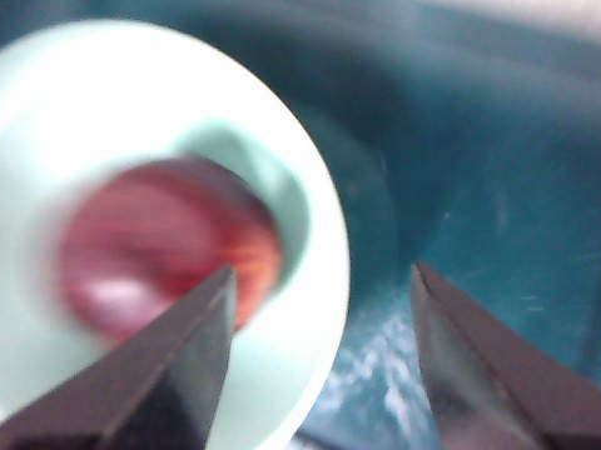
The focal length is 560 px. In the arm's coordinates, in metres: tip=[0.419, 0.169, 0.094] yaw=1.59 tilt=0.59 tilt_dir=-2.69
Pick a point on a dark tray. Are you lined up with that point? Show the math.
Dark tray: at (512, 155)
Spot straight below the gripper: (374, 268)
Gap right in the picture ~ 0.044 m
Gap up in the picture ~ 0.037 m
Picture right, in the arm's axes = (cos(yaw), sin(yaw)) = (cos(1.59), sin(1.59)) = (-0.019, 1.000)
Picture up, in the arm's axes = (-sin(yaw), cos(yaw)) = (-1.000, -0.019)
Move = gap right * picture right + gap up * picture up = 0.044 * (-0.019, 1.000) + 0.037 * (-1.000, -0.019) = (-0.038, 0.043) m
Target = tip + move = (0.419, 0.169) + (-0.038, 0.043) = (0.381, 0.212) m
Distance to move = sqrt((-0.038)**2 + 0.043**2) = 0.057 m
Lined up (within 0.02 m)? 0.057 >= 0.02, so no
